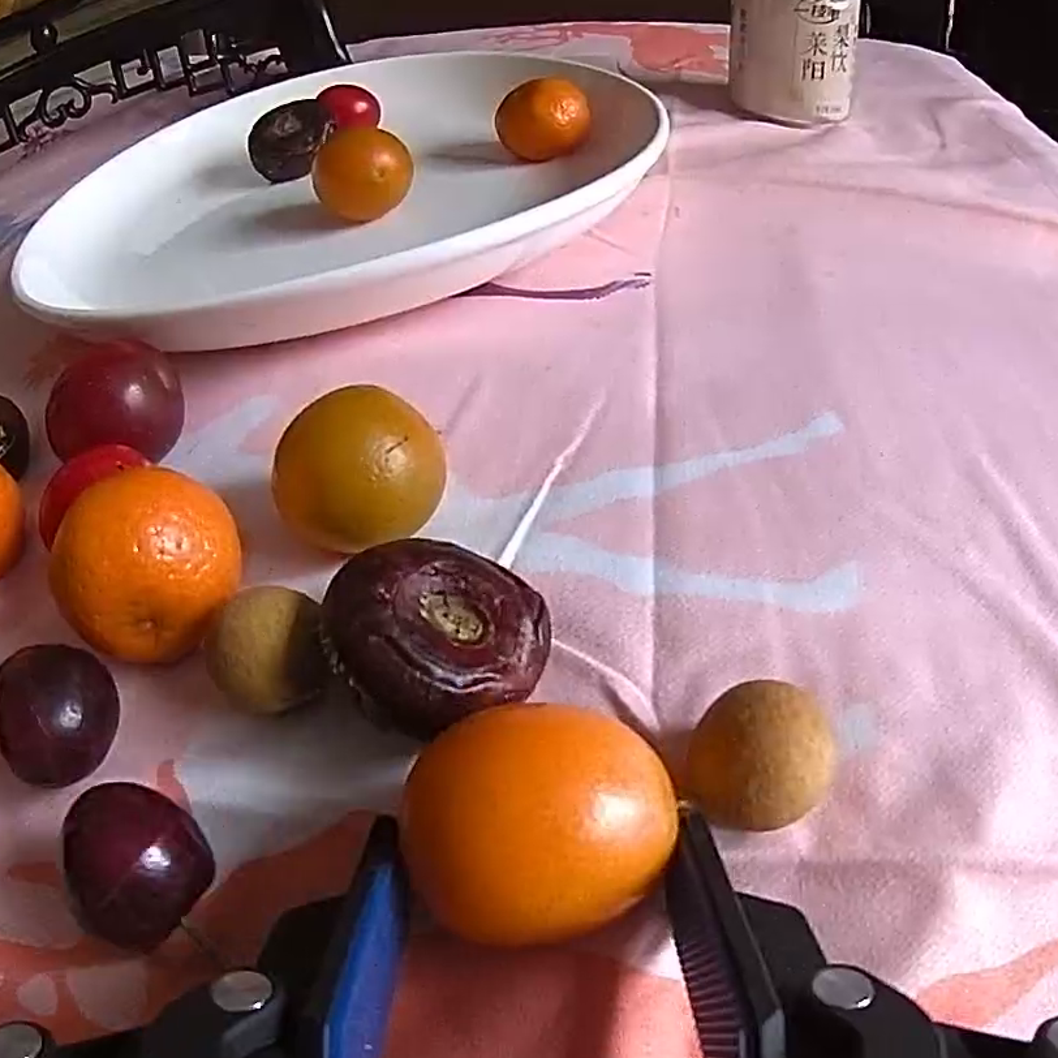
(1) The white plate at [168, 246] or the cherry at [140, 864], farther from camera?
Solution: The white plate is deeper.
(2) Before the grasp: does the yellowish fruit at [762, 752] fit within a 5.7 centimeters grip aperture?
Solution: Yes
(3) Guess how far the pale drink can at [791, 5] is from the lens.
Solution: The pale drink can at [791, 5] sits about 27.7 centimeters away.
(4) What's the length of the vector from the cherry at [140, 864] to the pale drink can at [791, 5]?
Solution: About 41.1 centimeters apart.
